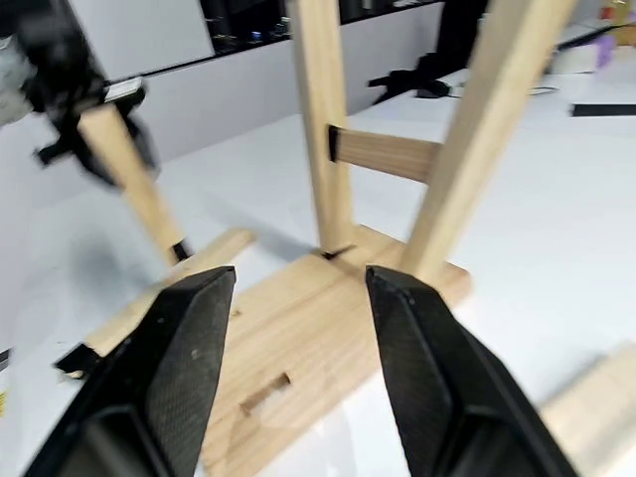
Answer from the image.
<question>I'd like the distance from the camera to pixel x=54, y=103.
a. 0.235 meters
b. 0.143 meters</question>
<answer>a</answer>
<question>What's the camera's distance to pixel x=330, y=433?
a. 0.286 meters
b. 0.193 meters
c. 0.425 meters</question>
<answer>b</answer>
<question>What's the distance from my viewpoint to pixel x=315, y=275?
a. 1.421 meters
b. 0.287 meters
c. 0.489 meters
d. 0.834 meters</question>
<answer>b</answer>
<question>what depth is pixel x=282, y=432 at
a. 0.116 meters
b. 0.183 meters</question>
<answer>b</answer>
<question>Give the depth of pixel x=274, y=257 relative to the camera.
a. 0.667 meters
b. 0.197 meters
c. 0.363 meters
d. 0.107 meters</question>
<answer>c</answer>
